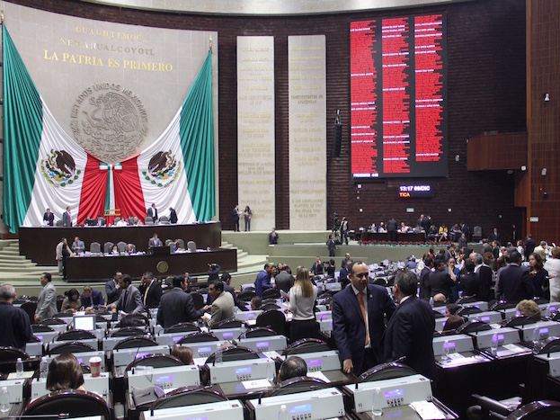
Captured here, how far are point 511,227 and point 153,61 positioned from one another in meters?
15.4

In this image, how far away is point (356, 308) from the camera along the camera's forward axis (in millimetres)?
4572

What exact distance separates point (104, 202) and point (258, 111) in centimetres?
699

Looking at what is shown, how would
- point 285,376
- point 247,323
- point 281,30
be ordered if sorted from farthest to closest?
point 281,30, point 247,323, point 285,376

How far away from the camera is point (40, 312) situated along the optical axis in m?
8.48

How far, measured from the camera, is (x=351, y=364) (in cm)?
439

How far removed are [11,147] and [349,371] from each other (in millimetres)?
17875

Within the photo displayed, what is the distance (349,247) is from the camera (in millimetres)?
20041

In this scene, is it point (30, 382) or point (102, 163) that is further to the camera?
point (102, 163)

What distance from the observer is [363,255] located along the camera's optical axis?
1990 centimetres

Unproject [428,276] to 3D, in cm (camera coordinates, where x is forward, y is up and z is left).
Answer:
(887, -106, -237)

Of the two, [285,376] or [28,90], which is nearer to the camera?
[285,376]

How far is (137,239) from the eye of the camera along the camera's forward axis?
56.4ft

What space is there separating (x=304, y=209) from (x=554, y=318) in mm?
16989

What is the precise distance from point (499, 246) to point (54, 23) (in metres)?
16.9

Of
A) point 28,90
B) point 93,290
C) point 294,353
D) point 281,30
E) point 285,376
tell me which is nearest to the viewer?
point 285,376

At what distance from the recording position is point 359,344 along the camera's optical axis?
4.55m

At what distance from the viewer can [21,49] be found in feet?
63.9

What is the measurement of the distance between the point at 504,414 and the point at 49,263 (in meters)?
15.7

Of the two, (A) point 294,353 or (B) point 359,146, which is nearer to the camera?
(A) point 294,353

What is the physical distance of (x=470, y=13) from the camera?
21.4m

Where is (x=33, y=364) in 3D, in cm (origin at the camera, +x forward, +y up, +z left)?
(501, -137, 219)

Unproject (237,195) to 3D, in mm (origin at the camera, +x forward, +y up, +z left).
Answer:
(22922, 589, 1729)
